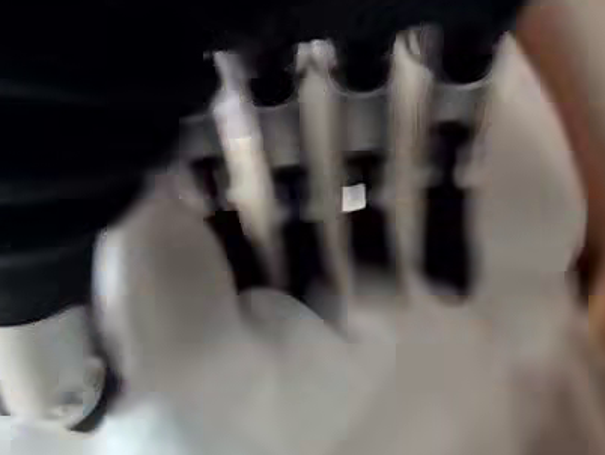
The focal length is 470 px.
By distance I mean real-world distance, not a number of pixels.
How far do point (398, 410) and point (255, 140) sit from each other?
0.092m

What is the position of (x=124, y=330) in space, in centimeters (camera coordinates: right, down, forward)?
(-4.6, 2.6, 11.7)

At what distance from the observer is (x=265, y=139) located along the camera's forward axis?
0.385 ft

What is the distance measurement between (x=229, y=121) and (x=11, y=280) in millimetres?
63

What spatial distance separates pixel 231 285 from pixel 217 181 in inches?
1.06

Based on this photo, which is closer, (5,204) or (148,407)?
(5,204)

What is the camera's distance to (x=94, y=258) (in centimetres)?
8.5

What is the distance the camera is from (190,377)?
131 mm

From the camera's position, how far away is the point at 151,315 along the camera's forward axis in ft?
0.383

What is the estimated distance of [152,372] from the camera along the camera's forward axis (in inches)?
4.91

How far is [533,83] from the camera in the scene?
168mm

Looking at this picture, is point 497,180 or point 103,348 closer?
point 103,348

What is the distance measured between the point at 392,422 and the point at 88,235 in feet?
0.358

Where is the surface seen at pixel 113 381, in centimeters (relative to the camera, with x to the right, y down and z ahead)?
(-5.0, 4.1, 11.9)

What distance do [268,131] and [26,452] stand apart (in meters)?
0.113

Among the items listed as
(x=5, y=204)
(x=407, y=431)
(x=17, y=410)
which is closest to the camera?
(x=5, y=204)

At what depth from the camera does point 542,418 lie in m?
0.164

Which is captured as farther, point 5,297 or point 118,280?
point 118,280

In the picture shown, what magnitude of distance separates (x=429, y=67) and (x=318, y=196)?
0.037 m

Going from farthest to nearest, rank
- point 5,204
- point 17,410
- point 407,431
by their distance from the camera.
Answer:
1. point 407,431
2. point 17,410
3. point 5,204

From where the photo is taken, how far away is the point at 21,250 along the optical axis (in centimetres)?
7.4

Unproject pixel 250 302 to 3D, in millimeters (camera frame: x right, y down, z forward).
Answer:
(-14, 20, 124)

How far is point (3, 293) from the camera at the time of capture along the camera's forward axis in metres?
0.080
